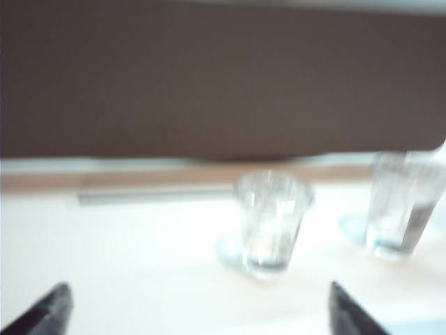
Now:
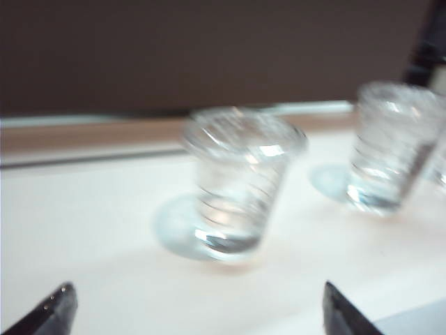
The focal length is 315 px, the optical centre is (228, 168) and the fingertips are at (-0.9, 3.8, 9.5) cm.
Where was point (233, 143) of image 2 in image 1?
[263, 196]
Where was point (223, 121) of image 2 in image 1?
[259, 180]
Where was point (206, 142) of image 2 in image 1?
[246, 194]
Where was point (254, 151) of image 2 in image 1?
[277, 203]
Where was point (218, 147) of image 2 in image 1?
[253, 199]
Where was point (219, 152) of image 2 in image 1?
[254, 202]
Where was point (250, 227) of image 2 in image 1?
[277, 254]
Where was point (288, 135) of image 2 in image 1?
[303, 192]
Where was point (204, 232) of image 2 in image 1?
[247, 255]
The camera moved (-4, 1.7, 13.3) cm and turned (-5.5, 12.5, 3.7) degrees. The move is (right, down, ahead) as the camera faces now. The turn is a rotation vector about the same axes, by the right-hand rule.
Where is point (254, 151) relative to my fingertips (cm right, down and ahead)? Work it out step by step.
Match in image 1: (277, 203)
Lens distortion: small
Without the rotation = (277, 203) rotated by (5.5, -12.5, -3.7) degrees = (209, 171)
Shift in x = 209 - 254 = -45 px
Pixels from centre = 209 - 228 = -19 px
Depth = (focal length · move right - pixels from centre · move ahead) / shift = (315 · (-4) - (-19) · 13.3) / (-45) = (-1260 - (-252.7)) / (-45) = -1007.3 / (-45) = 22.4 cm
Right of the camera = (x - centre x) · depth / focal length = (254 - 228) · 22.4 / 315 = 1.8 cm
Down from the camera = (y - centre y) · depth / focal length = (151 - 168) · 22.4 / 315 = -1.2 cm
Offset = (right, down, depth) - fingertips = (1.8, -1.2, 22.4) - (-0.9, 3.8, 9.5) = (2.7, -5.0, 12.9) cm
Is that point where the fingertips would close? no
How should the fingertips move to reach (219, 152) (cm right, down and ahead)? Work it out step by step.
Match in image 1: (254, 202)
Lens distortion: small
Without the rotation = (254, 202) rotated by (5.5, -12.5, -3.7) degrees = (186, 172)
Shift in x = 186 - 219 = -33 px
Pixels from centre = 186 - 228 = -42 px
Depth = (focal length · move right - pixels from centre · move ahead) / shift = (315 · (-4) - (-42) · 13.3) / (-33) = (-1260 - (-558.6)) / (-33) = -701.4 / (-33) = 21.3 cm
Right of the camera = (x - centre x) · depth / focal length = (219 - 228) · 21.3 / 315 = -0.6 cm
Down from the camera = (y - centre y) · depth / focal length = (152 - 168) · 21.3 / 315 = -1.1 cm
Offset = (right, down, depth) - fingertips = (-0.6, -1.1, 21.3) - (-0.9, 3.8, 9.5) = (0.3, -4.9, 11.8) cm
Is that point where the fingertips would close? no
